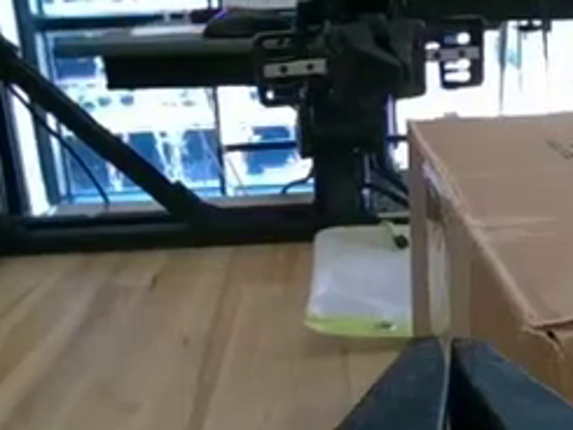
Measured from the camera, pixel 312,365 is 51 cm away.
The front-to-back separation from pixel 525,318 back to pixel 136,199 is 68 cm.
The distance from the camera to pixel 127,321 is 61 cm.
